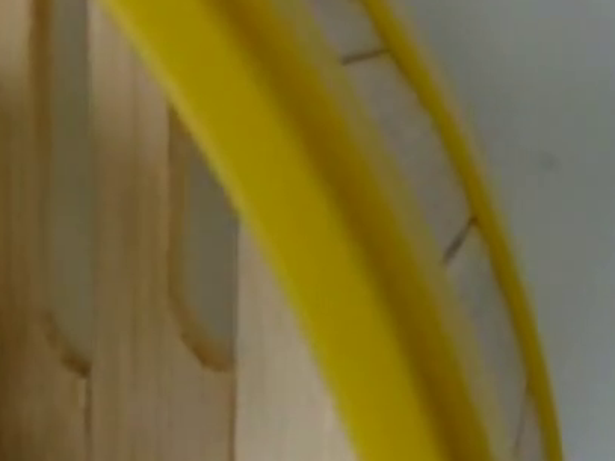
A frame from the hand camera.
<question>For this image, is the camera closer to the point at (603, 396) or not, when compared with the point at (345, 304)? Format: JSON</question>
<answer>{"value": false}</answer>
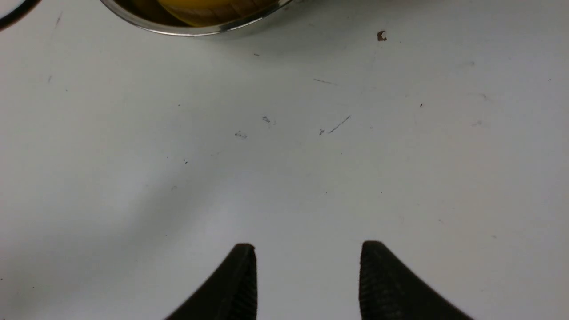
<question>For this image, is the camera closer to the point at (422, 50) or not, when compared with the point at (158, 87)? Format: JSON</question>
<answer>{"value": true}</answer>
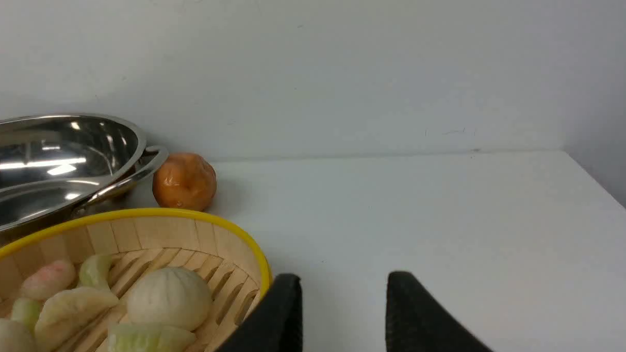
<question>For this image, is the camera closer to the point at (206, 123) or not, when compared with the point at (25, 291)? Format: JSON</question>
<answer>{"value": false}</answer>
